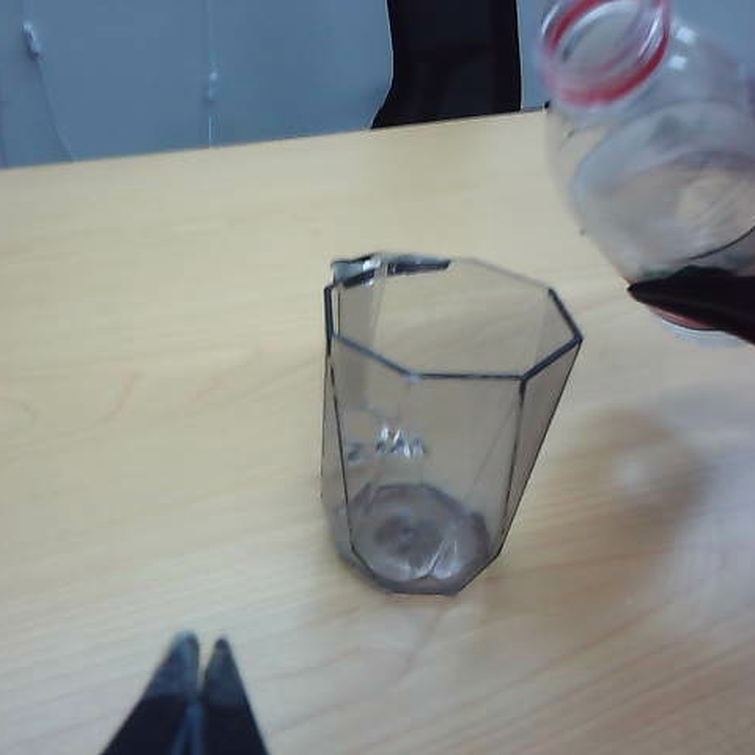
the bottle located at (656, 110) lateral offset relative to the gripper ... Right 11.5 cm
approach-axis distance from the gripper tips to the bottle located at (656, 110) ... 14.8 cm
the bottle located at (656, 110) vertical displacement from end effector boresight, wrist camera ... Up 4.8 cm
